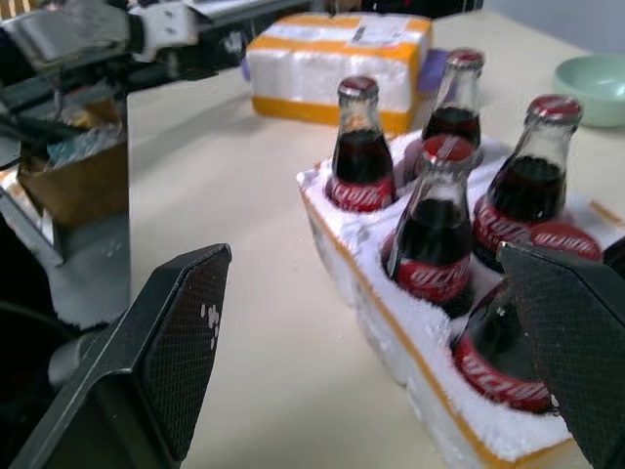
What is the depth value of pixel (446, 448), in inches?
The camera is 9.1 in from pixel (446, 448).
depth of pixel (561, 292)
Answer in inches.
It's 3.0 in away.
Depth to pixel (374, 64), please. Answer in inches.
19.1 in or so.
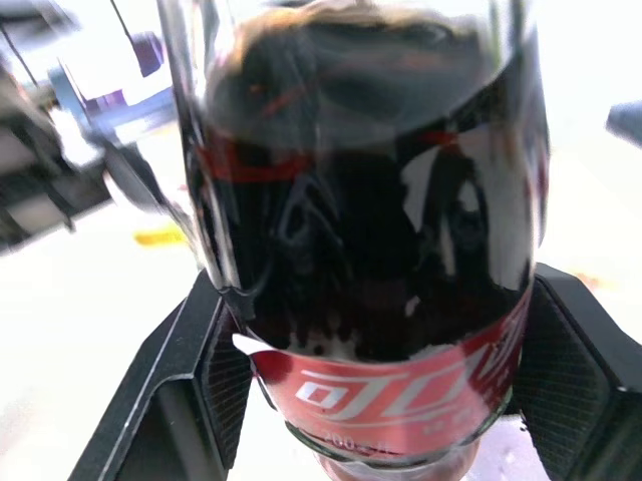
What is the depth value of pixel (205, 342), in inches?
The camera is 2.4 in from pixel (205, 342).
depth of pixel (505, 348)
Answer in inches.
It's 2.5 in away.
Depth to pixel (374, 446), please. Answer in inches.
2.5 in or so.
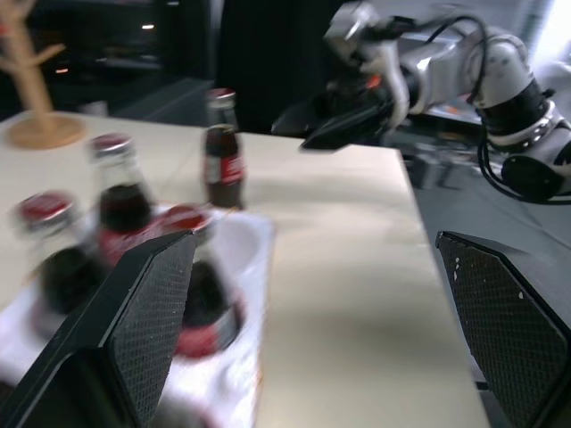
What is the depth value of pixel (38, 209), in inches?
The camera is 7.8 in from pixel (38, 209).
depth of pixel (138, 413)
Answer in inches.
It's 2.5 in away.
Depth to pixel (365, 125), please. Answer in inches.
12.6 in or so.
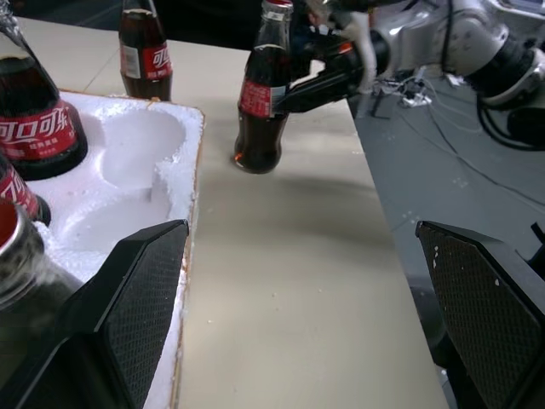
What is the depth value of pixel (319, 308), in inches?
The camera is 11.1 in from pixel (319, 308).
depth of pixel (273, 83)
Answer in inches.
It's 12.6 in away.
Depth to pixel (324, 227), please. Answer in inches.
13.7 in or so.
